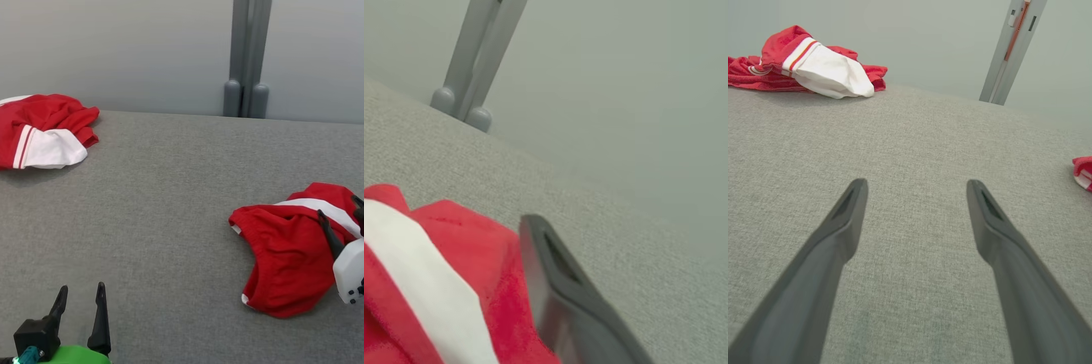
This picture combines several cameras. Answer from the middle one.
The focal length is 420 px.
ok so the point at <571, 99> and the point at <422, 170>, which one is further away from the camera in this shot
The point at <571, 99>.
For this photo, is the point at <464, 11> or the point at <598, 336> closer to the camera?
The point at <598, 336>.
which is nearer, the point at <425, 265> or the point at <496, 104>
The point at <425, 265>.
What's the distance from my viewpoint to the point at <685, 197>?
About 71.8 centimetres.
How distant is the point at <496, 104> from the point at <422, 170>?
About 40.3 centimetres.
How far is the point at <685, 197> to the point at <425, 265>?
About 63.6 centimetres.
